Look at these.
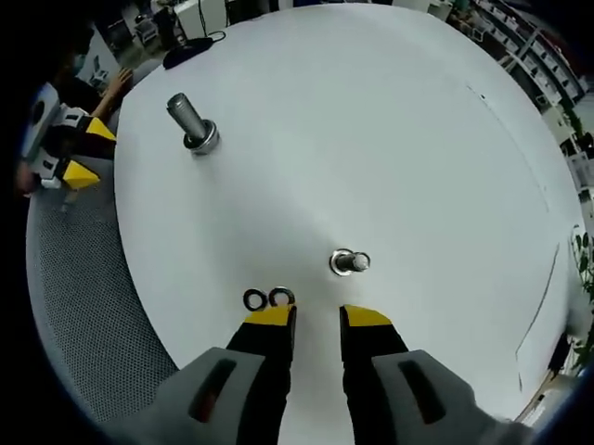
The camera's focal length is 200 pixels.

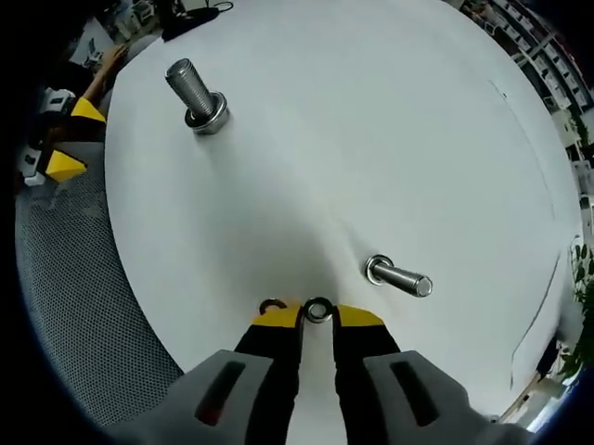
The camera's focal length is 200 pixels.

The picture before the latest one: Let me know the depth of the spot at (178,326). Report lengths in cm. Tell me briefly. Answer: It's roughly 13 cm from the lens.
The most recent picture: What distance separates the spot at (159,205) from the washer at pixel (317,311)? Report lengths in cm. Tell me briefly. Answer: About 15 cm apart.
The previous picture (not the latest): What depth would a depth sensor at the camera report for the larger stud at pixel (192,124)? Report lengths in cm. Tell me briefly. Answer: I'd estimate 13 cm.
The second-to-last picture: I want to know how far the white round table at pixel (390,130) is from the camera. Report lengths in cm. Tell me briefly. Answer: I'd say 17 cm.
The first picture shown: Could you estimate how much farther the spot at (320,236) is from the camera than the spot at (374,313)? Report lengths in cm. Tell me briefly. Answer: Around 6 cm, I think.
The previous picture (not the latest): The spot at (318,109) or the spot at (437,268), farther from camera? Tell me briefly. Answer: The more distant is the spot at (318,109).
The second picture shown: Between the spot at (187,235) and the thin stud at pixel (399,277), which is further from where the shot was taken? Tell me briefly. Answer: The spot at (187,235), by depth.
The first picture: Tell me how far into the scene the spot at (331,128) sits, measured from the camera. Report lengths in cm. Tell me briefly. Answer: I'd say 17 cm.
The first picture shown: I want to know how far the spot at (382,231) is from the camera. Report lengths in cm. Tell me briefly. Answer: Approximately 15 cm.
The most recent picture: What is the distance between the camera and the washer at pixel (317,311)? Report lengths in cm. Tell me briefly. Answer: Looks like 12 cm.
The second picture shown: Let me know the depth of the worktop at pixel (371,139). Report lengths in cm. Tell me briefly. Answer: Maybe 14 cm.
